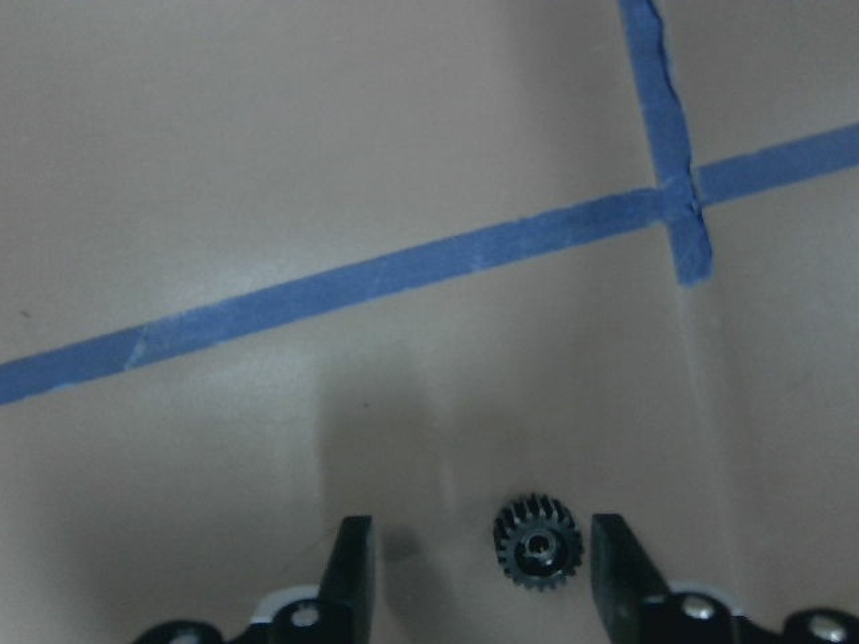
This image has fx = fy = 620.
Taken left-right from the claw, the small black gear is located 15 millimetres to the right.
